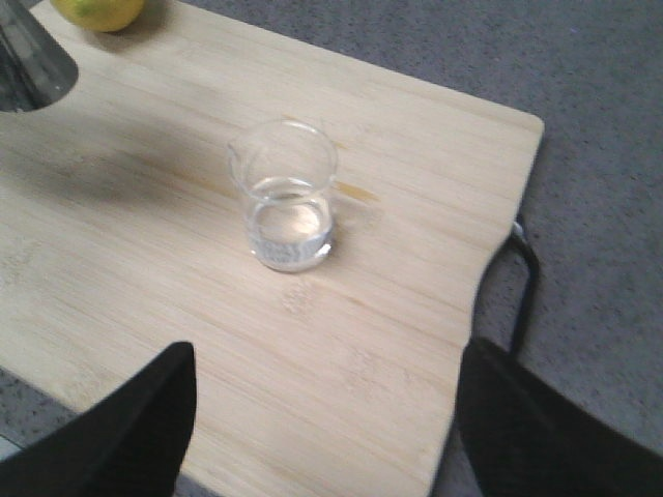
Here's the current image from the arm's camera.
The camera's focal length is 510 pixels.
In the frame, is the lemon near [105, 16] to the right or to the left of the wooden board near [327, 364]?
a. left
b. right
a

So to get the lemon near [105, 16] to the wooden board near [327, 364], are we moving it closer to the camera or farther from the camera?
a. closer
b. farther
a

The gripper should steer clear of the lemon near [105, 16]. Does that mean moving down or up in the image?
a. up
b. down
b

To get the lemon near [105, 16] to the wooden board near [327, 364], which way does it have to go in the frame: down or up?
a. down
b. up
a

